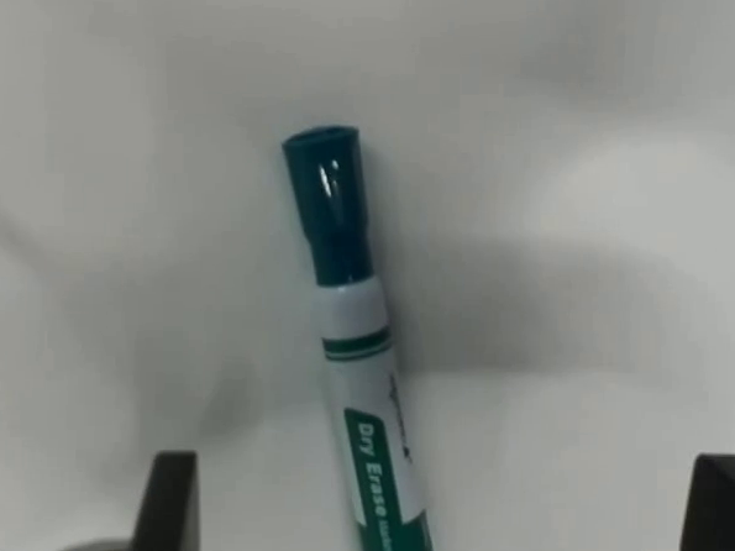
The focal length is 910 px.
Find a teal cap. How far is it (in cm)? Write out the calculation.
Pixel: (325, 147)
Endpoints: (319, 127), (336, 285)
Size in pixels = √((336 - 319)² + (285 - 127)²) = 159 px
Actual size ≈ 3.7 cm
Distance = focal length · actual size / size in pixels = 910 · 3.7 / 159 = 21.2 cm
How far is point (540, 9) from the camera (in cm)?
20.6
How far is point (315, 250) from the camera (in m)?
0.220
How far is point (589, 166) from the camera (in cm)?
21.8
